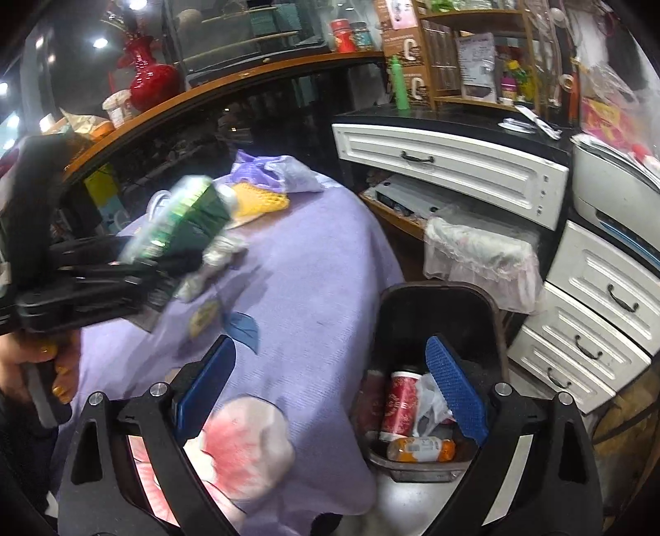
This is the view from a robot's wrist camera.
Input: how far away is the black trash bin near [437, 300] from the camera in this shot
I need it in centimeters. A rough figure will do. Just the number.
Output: 42
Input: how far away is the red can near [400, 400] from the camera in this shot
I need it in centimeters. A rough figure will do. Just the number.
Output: 47
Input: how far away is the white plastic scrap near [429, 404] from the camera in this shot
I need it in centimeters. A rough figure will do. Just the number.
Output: 46
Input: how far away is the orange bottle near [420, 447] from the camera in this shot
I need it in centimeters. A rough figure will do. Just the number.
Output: 37
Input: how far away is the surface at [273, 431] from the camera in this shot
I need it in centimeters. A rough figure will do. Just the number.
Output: 13
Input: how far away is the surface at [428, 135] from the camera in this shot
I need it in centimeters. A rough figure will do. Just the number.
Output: 54
